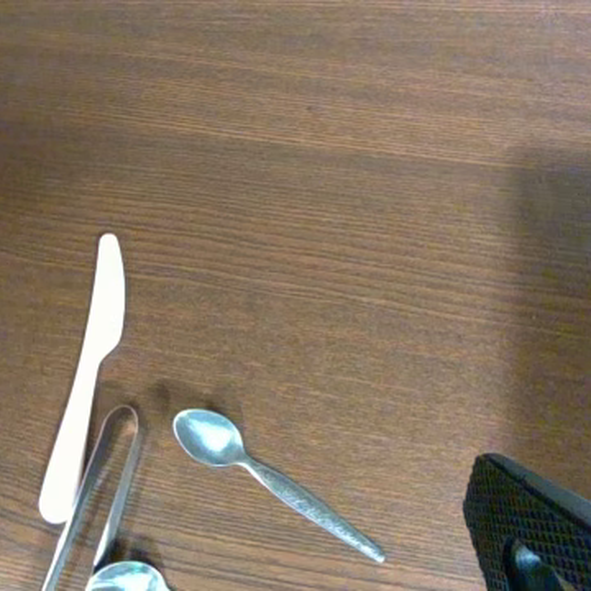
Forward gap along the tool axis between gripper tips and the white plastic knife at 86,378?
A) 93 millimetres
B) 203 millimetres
B
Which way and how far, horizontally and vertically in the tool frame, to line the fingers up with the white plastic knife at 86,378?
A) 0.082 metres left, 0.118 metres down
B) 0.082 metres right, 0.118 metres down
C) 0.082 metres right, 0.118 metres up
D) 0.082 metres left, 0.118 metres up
A
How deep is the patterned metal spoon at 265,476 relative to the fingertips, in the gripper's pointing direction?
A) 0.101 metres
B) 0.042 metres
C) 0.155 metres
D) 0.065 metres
C
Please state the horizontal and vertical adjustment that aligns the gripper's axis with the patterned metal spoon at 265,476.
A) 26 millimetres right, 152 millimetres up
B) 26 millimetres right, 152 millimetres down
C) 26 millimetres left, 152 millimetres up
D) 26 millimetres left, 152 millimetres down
B
